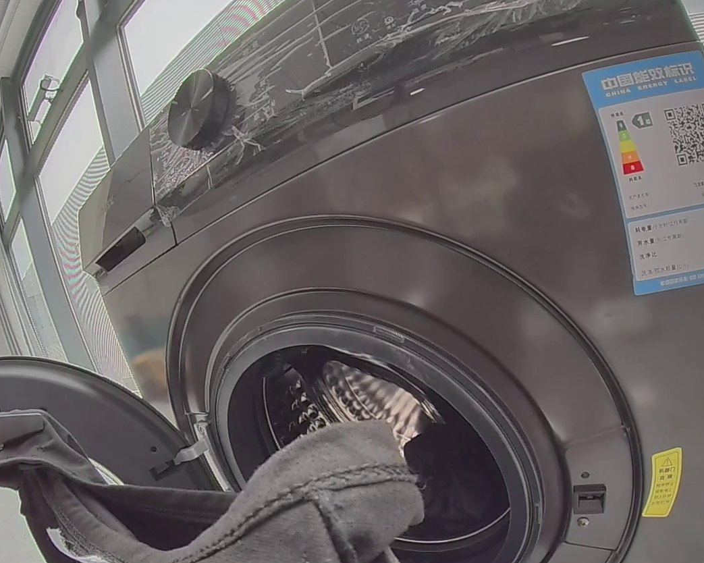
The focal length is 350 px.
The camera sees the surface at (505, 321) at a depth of 19.0 cm.
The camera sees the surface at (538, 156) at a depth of 16.1 cm.
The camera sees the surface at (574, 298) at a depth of 16.7 cm.
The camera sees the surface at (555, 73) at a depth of 14.8 cm.
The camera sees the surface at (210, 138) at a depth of 24.1 cm.
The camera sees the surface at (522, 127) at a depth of 16.2 cm.
